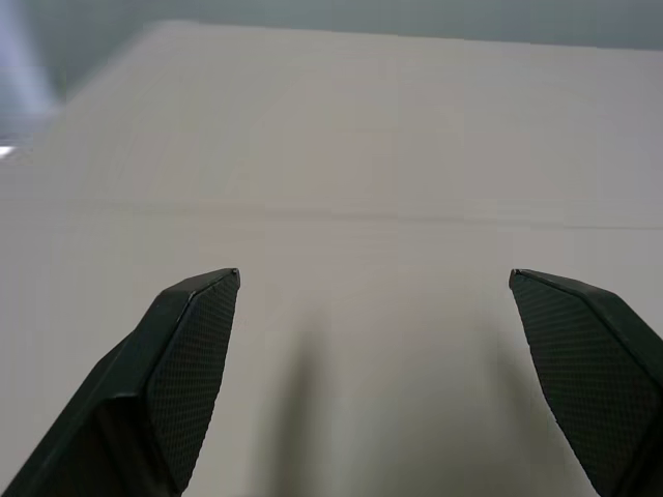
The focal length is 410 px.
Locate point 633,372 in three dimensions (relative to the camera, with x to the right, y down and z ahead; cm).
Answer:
(4.6, 1.9, 6.1)

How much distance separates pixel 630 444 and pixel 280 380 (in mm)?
121

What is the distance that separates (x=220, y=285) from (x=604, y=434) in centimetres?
7.7

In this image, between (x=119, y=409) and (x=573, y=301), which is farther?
(x=573, y=301)

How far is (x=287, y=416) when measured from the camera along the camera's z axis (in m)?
0.150

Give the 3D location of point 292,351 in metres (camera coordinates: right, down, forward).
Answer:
(-0.016, 0.042, 0.170)

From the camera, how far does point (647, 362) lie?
2.39 inches

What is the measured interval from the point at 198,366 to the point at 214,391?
0.013m

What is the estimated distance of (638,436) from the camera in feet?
0.198

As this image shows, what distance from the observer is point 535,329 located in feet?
0.300

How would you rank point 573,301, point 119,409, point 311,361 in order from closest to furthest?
point 119,409, point 573,301, point 311,361

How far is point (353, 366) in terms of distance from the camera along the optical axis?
6.50 inches

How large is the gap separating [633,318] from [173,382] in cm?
7.8

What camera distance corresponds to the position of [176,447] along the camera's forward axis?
67 millimetres

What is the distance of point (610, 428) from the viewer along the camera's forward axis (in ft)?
0.218

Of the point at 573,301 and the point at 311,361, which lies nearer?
the point at 573,301

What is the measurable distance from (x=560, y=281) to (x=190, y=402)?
0.251 feet

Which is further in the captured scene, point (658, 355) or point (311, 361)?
point (311, 361)

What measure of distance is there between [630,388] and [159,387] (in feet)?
0.237

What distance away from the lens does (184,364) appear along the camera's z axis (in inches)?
2.72

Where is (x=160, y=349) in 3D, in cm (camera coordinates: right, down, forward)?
(-2.7, 1.5, 6.3)

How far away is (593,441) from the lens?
0.071m

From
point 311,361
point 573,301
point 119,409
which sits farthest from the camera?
point 311,361
